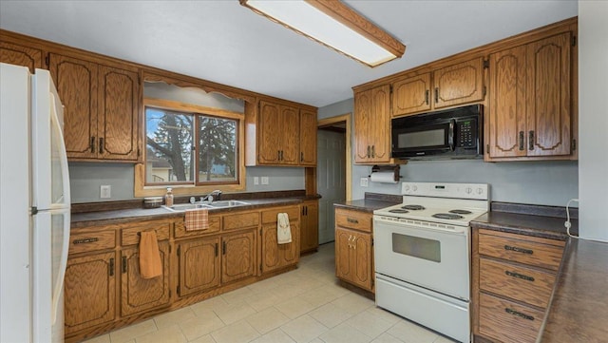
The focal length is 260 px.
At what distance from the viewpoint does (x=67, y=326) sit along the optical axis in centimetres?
188

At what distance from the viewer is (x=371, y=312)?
2391mm

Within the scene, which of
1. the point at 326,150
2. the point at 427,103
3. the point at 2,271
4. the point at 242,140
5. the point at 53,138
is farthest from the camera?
the point at 326,150

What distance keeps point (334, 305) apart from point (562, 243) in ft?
5.90

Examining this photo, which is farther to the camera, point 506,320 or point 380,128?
point 380,128

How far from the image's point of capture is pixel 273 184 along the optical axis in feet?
12.5

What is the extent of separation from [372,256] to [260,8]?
2259 mm

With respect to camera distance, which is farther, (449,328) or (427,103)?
(427,103)

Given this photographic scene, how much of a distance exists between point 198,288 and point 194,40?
225 centimetres

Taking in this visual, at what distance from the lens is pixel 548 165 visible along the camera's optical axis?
207 cm

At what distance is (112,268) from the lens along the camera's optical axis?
2076 millimetres

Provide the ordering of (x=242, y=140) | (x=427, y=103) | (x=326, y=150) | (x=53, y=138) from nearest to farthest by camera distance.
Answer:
(x=53, y=138)
(x=427, y=103)
(x=242, y=140)
(x=326, y=150)

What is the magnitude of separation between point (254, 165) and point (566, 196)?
121 inches

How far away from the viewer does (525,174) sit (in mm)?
2176

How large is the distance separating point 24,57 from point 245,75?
5.63ft

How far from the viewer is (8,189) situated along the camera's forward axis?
91cm

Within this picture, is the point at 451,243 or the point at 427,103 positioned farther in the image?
the point at 427,103

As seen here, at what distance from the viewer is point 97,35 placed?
1.97 meters

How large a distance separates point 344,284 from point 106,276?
7.29 feet

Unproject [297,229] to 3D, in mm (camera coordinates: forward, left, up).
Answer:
(3383, 81, -760)

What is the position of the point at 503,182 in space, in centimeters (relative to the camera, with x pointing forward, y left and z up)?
(228, -177, -10)

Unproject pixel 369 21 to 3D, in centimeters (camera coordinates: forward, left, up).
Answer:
(177, -45, 103)

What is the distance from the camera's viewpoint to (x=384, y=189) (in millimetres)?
3145
